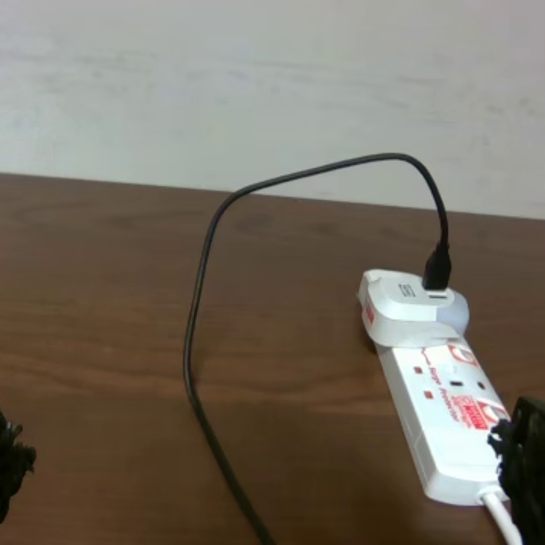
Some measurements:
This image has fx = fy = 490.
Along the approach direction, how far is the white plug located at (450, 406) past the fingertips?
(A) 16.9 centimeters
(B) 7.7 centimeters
A
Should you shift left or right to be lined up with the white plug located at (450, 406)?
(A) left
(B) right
B
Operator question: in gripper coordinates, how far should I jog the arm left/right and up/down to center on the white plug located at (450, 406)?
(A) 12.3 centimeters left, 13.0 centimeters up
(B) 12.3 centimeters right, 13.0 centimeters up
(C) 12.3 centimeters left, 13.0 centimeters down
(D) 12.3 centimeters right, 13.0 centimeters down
D
